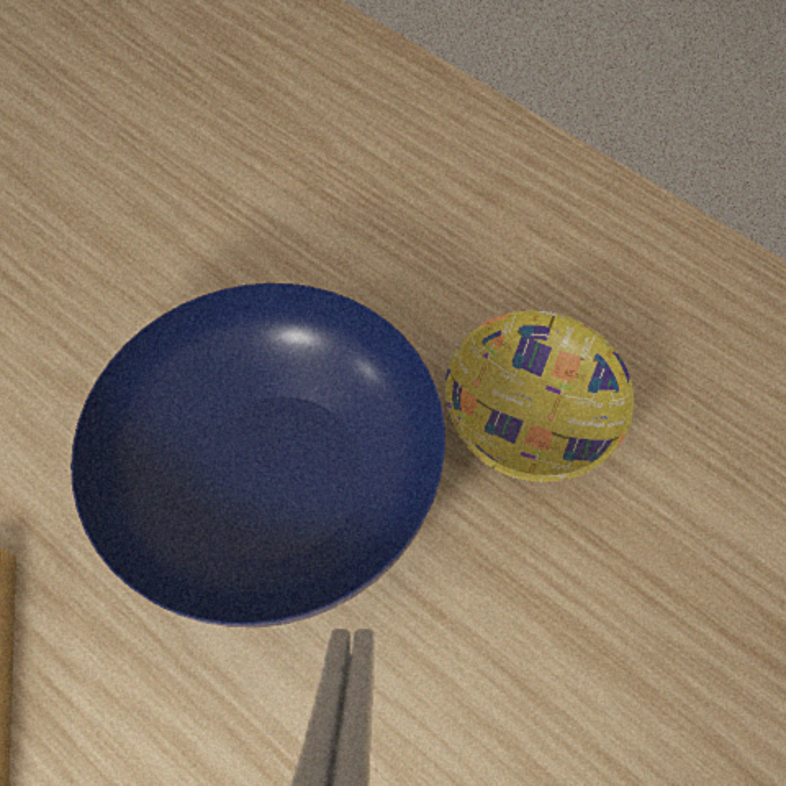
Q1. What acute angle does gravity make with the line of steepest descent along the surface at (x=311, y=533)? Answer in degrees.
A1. 90

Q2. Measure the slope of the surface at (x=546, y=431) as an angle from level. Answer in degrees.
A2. 0

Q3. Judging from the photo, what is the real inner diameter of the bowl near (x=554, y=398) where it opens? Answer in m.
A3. 0.112

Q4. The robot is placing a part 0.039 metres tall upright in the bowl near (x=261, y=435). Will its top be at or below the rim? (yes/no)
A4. yes

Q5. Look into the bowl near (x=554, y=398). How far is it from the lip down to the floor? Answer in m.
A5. 0.032

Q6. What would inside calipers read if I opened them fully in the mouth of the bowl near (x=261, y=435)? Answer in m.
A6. 0.204

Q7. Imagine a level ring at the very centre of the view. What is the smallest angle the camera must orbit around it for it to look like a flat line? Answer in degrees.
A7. 63

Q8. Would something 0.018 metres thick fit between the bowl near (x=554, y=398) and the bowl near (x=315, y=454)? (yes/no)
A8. no

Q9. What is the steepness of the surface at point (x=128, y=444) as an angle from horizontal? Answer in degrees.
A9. 44

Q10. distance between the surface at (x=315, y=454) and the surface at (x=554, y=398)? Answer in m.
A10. 0.161

